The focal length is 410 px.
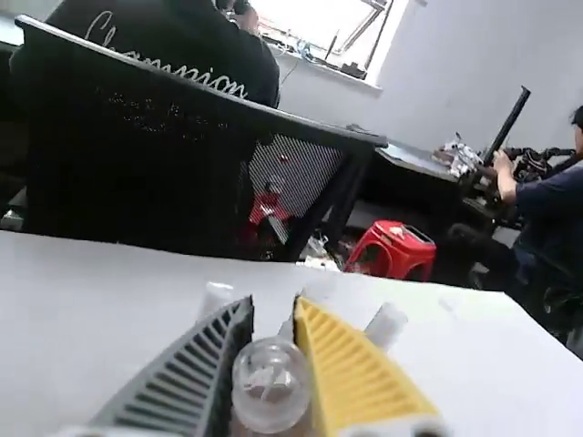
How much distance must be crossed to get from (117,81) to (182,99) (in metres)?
0.091

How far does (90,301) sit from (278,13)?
7.762ft

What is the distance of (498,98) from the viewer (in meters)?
2.759

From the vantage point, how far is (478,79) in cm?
268.9

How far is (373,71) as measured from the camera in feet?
8.426

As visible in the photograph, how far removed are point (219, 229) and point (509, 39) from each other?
2.687 m

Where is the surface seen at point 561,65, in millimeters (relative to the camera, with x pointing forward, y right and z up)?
(2728, 1785, 1031)

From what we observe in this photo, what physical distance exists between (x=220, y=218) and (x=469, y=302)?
41.4 centimetres

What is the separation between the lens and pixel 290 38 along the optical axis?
2.439m

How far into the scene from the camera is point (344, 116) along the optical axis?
2629 millimetres

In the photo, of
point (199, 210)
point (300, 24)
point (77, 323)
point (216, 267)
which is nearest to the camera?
point (77, 323)

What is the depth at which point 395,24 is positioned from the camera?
246.4 cm

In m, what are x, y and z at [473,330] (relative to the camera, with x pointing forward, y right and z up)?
(0.533, 0.233, -0.143)

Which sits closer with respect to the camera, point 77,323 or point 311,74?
point 77,323

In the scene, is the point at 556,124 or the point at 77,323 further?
the point at 556,124

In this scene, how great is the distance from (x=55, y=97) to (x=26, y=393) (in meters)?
0.420

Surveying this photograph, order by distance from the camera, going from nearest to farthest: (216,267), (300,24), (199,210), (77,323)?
(77,323), (216,267), (199,210), (300,24)

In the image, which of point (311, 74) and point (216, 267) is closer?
point (216, 267)

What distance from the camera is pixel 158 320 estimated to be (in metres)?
0.386

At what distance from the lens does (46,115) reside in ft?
1.903

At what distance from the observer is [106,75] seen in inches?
21.78

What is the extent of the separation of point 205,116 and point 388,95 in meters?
2.252

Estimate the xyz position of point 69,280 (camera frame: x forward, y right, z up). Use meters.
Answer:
(0.401, -0.217, -0.059)
